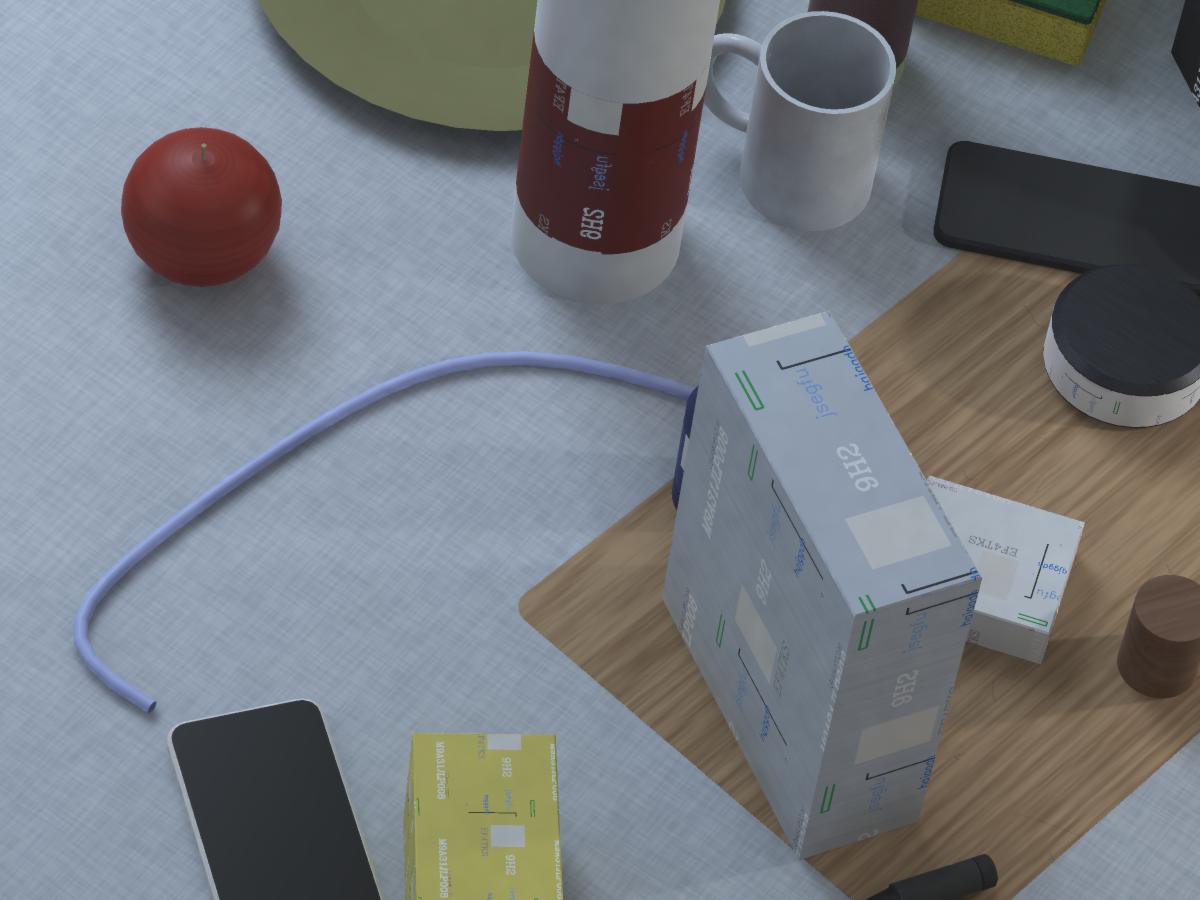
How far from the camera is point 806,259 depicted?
97.72 inches

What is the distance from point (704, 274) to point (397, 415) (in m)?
0.186

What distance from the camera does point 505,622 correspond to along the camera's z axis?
7.631 ft

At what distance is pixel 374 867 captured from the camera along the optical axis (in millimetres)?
2235

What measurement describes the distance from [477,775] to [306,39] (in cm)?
50.7

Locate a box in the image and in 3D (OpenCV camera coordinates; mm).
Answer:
(817,583), at (97, 59, 2132)

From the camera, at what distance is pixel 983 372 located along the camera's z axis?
8.028ft

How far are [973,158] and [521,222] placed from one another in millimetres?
253

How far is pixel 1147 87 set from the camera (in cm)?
257.6

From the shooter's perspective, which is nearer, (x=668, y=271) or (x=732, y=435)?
(x=732, y=435)

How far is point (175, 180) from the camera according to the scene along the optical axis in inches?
93.81

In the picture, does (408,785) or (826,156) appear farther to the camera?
(826,156)

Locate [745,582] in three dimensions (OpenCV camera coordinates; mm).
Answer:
(67, 61, 2221)

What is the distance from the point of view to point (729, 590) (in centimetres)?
224.5

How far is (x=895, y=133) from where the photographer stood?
100.00 inches

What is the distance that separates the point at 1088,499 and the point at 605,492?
243mm

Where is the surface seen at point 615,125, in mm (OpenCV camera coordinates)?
(8, -158, 2342)

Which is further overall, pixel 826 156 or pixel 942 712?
pixel 826 156
